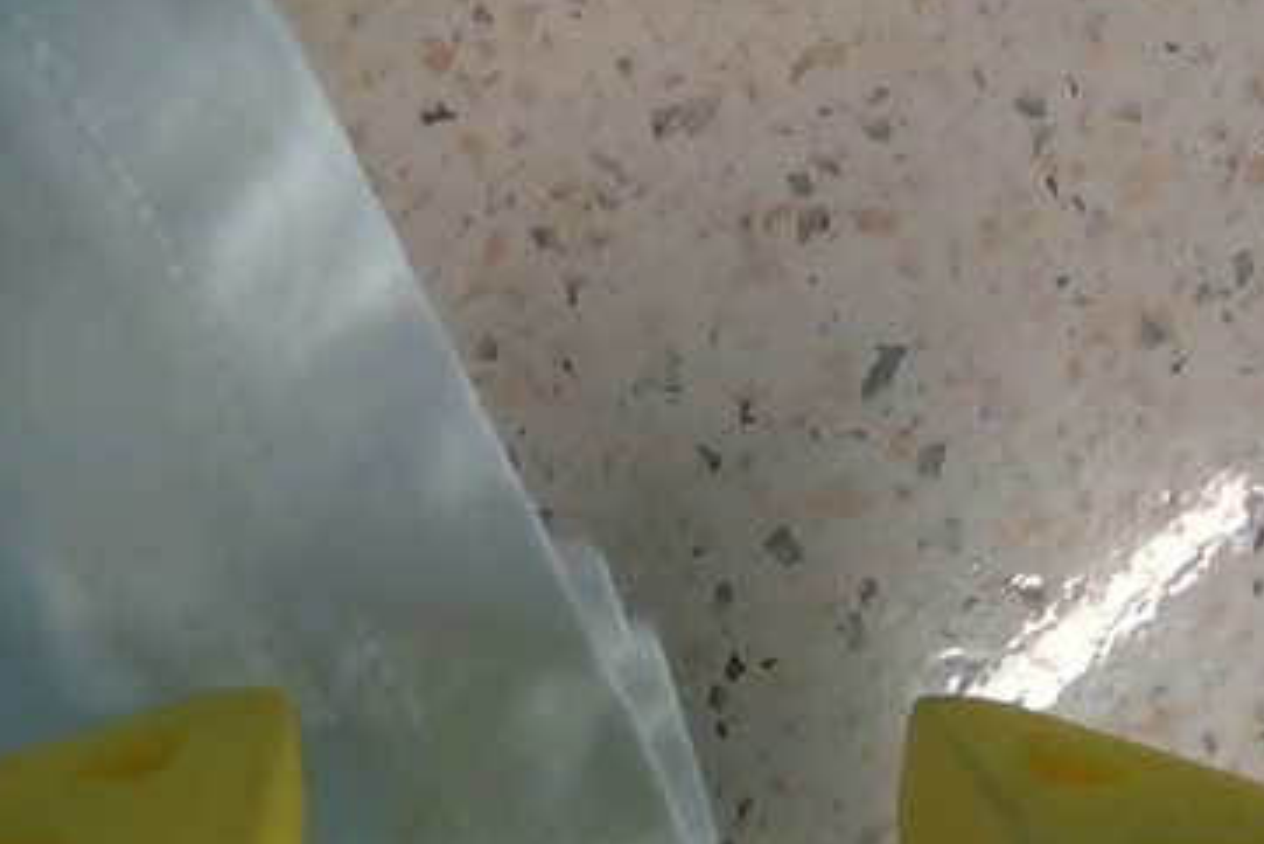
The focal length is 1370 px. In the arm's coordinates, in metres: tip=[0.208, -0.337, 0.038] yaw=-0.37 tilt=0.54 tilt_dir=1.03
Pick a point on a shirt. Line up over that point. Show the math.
Shirt: pixel (512, 688)
Where the gripper would land: (575, 689)
Offset right in the picture ≈ -0.005 m
Offset up in the picture ≈ 0.000 m
Picture right, in the arm's axes = (cos(yaw), sin(yaw)) = (cos(-0.37), sin(-0.37)) = (0.932, -0.362)
Picture up, in the arm's axes = (-sin(yaw), cos(yaw)) = (0.362, 0.932)
Move = offset right × picture right + offset up × picture up = -0.005 × (0.932, -0.362) + 0.000 × (0.362, 0.932) = (-0.005, 0.002) m
Target = tip + move = (0.208, -0.337) + (-0.005, 0.002) = (0.203, -0.335) m
Distance to move = √((-0.005)² + 0.002²) = 0.005 m
Lined up before moving (within 0.02 m)? 0.005 < 0.02, so yes
